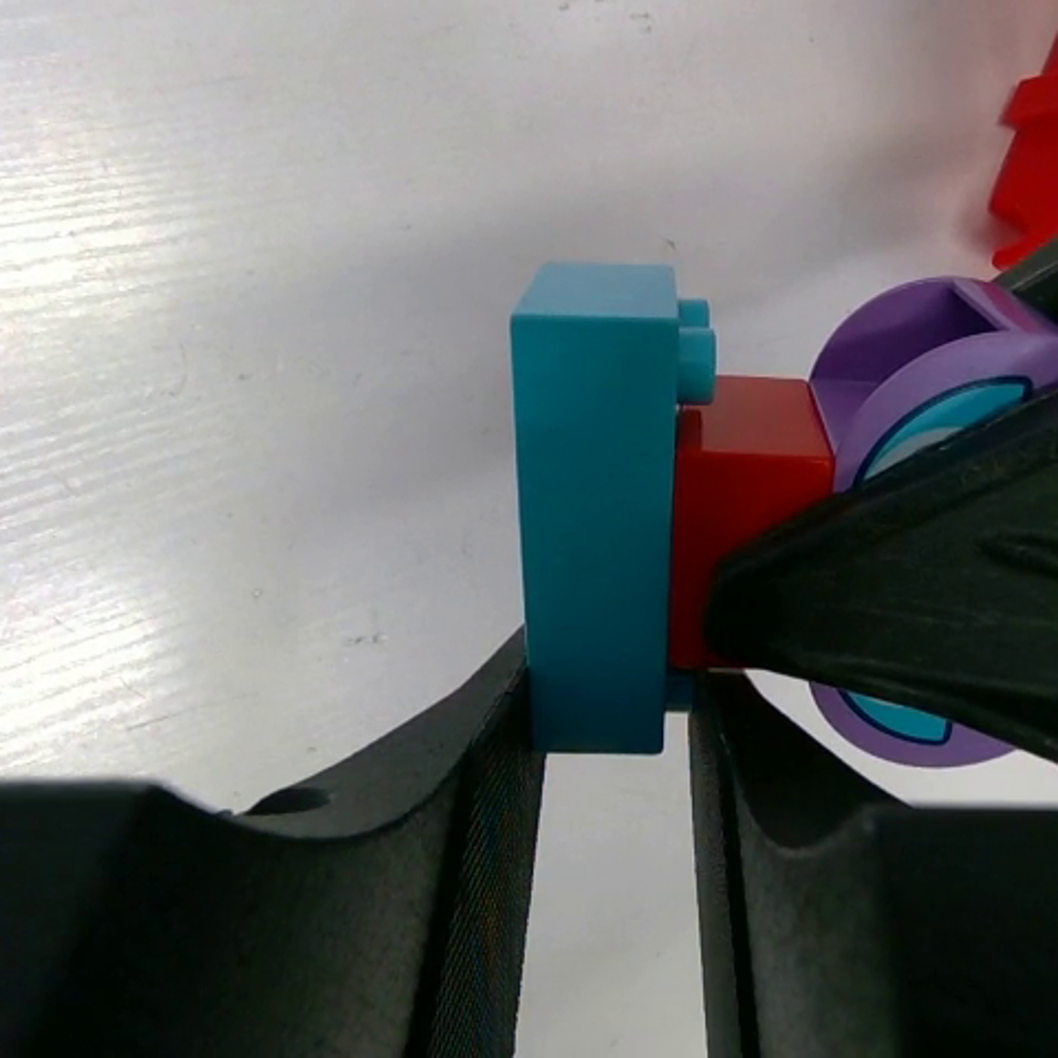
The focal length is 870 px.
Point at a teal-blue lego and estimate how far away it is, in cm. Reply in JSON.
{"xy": [609, 351], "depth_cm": 10.3}
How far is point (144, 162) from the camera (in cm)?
19.0
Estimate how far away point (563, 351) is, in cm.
10.3
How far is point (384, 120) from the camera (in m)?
0.208
